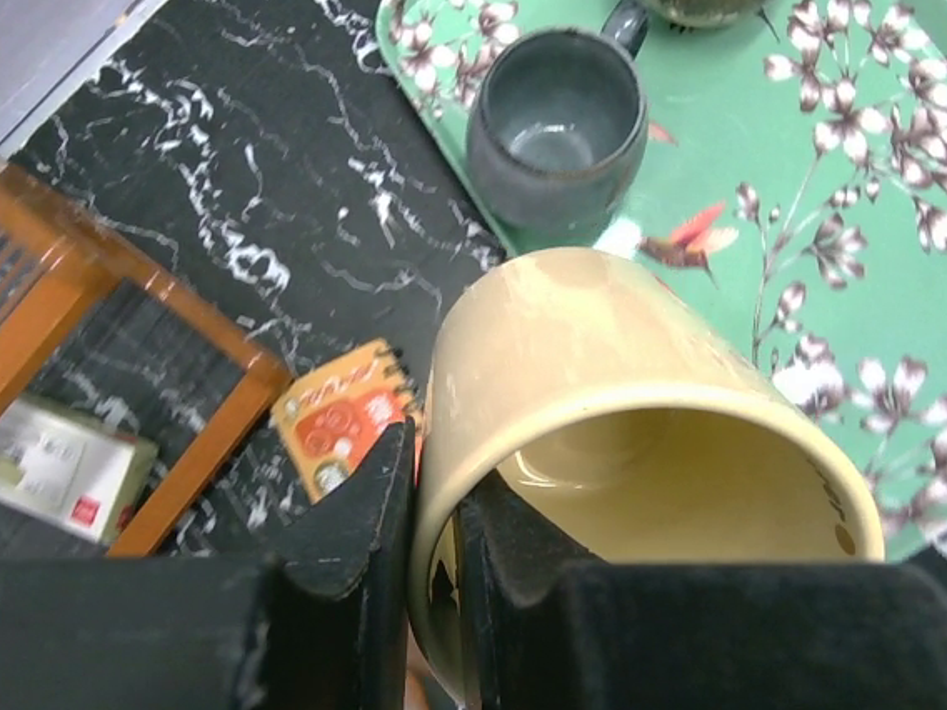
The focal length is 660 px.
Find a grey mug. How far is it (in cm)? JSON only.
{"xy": [557, 132], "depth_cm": 39.7}
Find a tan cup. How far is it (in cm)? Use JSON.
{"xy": [579, 382], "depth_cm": 10.5}
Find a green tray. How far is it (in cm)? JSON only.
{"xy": [849, 257], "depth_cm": 38.5}
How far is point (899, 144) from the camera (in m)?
0.392
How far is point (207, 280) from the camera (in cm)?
41.1
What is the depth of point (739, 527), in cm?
14.7
